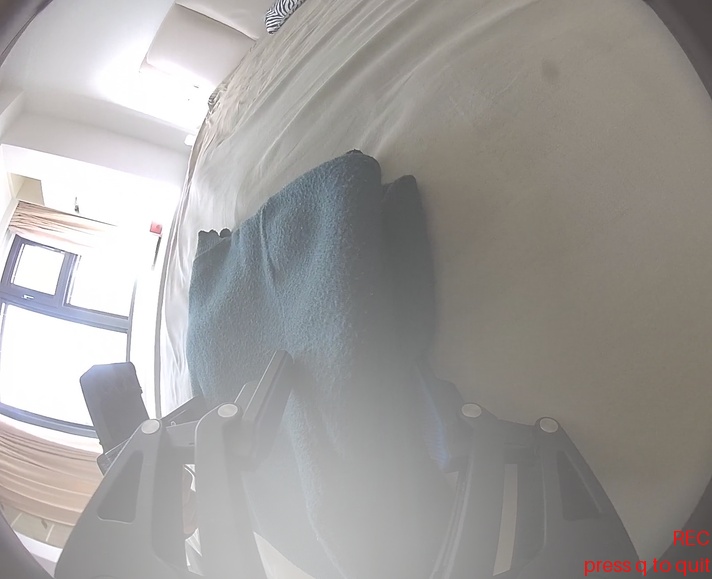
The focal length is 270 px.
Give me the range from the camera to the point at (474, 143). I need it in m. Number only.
0.16
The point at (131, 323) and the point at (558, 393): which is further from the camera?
point at (131, 323)
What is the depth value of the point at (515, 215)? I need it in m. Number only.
0.14
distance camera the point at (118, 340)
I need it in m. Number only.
1.80
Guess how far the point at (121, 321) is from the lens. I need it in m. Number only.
1.86
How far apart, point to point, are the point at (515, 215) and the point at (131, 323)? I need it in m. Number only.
2.76
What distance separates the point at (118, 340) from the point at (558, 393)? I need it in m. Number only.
2.81
